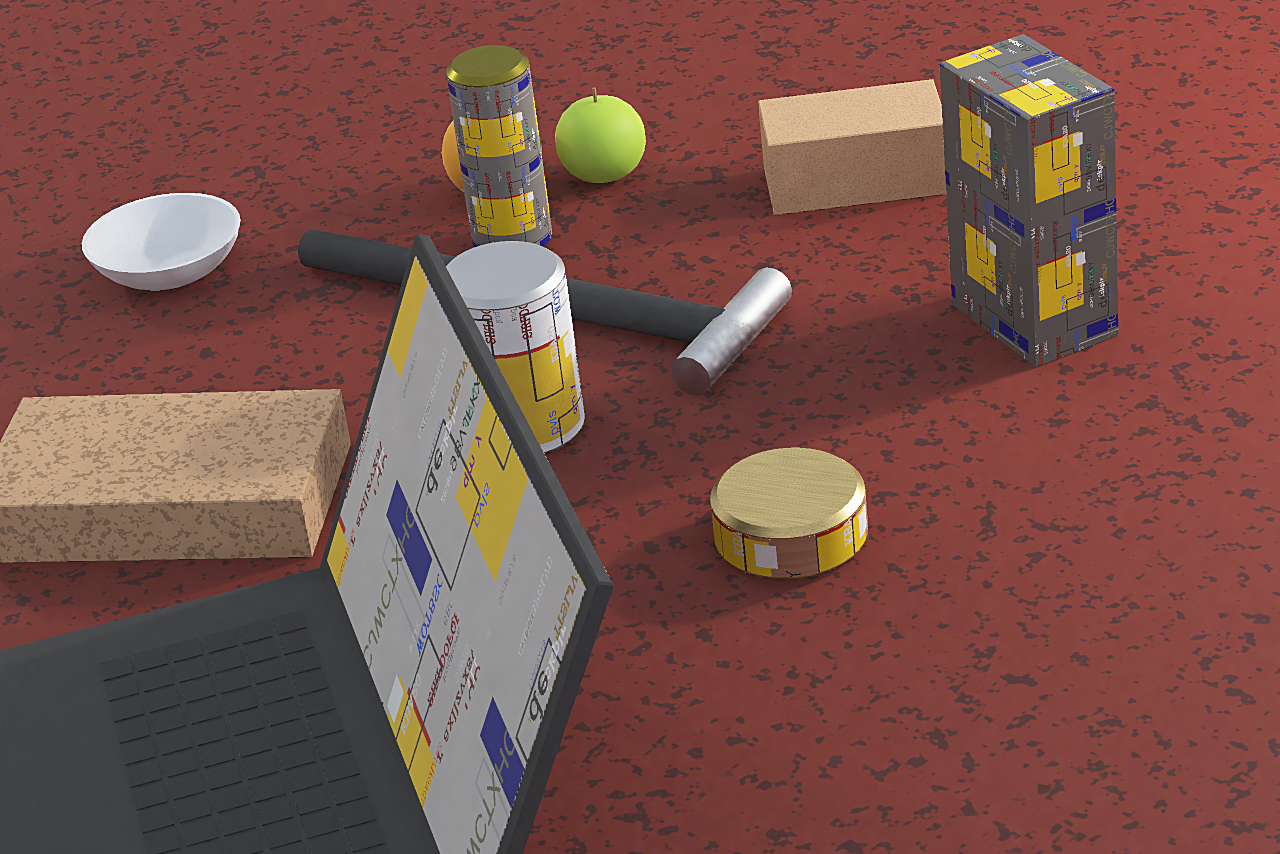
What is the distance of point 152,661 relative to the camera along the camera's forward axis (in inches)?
62.45

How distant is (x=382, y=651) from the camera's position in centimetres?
153.2

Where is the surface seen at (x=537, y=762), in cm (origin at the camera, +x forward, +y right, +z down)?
(132.2, -4.6, 15.0)

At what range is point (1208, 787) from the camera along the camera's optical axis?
1.44 meters

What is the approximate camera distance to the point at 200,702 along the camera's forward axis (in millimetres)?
1552

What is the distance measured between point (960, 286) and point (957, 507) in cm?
20.9

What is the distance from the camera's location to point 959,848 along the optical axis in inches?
55.77

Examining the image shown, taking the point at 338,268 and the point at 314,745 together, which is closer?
the point at 314,745

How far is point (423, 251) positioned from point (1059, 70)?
1.349ft

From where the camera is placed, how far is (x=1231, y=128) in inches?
78.12

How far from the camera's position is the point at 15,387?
1.86 meters

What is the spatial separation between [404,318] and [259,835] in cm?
28.4

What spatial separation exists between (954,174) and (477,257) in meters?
0.29

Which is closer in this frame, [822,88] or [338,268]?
[338,268]

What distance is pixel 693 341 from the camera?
1781 mm

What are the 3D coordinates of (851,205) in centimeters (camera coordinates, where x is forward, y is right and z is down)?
(194.8, 13.9, -14.6)

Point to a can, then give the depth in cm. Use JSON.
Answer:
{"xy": [789, 513], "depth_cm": 160.2}

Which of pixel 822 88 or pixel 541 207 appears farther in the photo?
pixel 822 88

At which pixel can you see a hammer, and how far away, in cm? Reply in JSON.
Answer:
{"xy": [601, 305], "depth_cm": 183.6}
